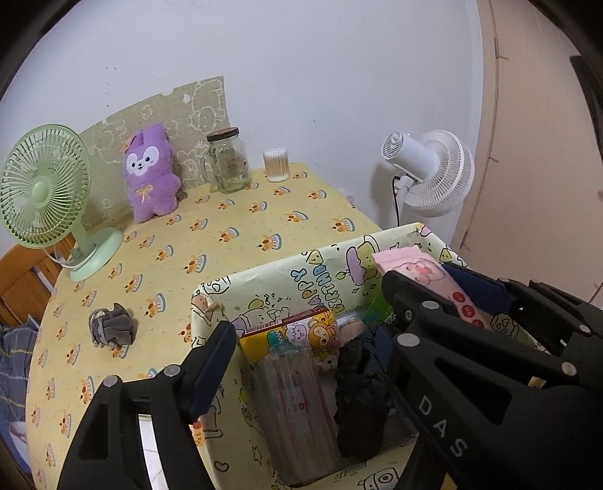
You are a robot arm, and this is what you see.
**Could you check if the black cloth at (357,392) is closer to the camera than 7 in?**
yes

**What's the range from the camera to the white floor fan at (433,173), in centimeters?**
55.2 cm

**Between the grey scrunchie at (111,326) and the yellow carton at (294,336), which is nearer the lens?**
the yellow carton

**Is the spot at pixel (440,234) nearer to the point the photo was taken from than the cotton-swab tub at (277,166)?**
no

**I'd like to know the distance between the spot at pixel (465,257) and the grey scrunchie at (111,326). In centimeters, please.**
144.5 cm

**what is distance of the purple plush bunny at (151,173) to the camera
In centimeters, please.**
39.5 cm

